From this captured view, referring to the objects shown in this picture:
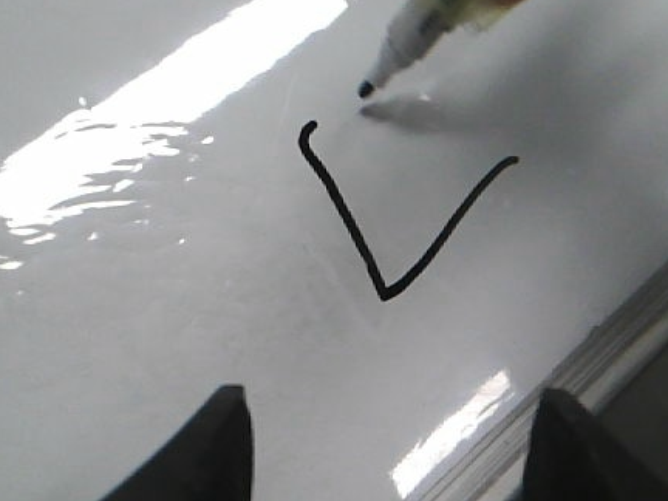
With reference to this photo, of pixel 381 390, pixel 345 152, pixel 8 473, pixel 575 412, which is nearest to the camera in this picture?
pixel 575 412

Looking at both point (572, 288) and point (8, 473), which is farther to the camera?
point (572, 288)

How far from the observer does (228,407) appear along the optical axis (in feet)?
0.333

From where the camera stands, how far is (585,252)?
26.2 cm

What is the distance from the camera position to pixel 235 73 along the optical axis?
26.0cm

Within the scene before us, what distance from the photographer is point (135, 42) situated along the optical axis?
25.6 centimetres

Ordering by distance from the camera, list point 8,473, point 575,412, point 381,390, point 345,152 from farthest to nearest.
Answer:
1. point 345,152
2. point 381,390
3. point 8,473
4. point 575,412

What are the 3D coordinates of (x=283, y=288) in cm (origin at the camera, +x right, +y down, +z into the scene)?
(-1.6, 1.2, 24.2)

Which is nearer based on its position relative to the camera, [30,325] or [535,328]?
[30,325]

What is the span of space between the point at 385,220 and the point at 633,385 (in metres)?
0.099

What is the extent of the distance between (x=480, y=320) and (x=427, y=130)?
0.069 metres

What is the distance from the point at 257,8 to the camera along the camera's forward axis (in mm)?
268

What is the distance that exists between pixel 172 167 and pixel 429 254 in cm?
8.8

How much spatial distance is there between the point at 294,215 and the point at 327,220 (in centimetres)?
1.1

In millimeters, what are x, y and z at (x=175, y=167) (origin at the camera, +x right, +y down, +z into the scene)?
(-50, -26, 247)

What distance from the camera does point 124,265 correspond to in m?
0.236

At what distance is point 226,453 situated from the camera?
0.319ft

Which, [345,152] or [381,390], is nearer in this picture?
[381,390]

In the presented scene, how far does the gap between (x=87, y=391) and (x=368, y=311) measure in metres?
0.085

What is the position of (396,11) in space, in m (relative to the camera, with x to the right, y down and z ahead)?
(0.023, -0.088, 0.277)

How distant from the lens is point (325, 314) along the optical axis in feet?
0.792

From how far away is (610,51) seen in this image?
0.289 metres
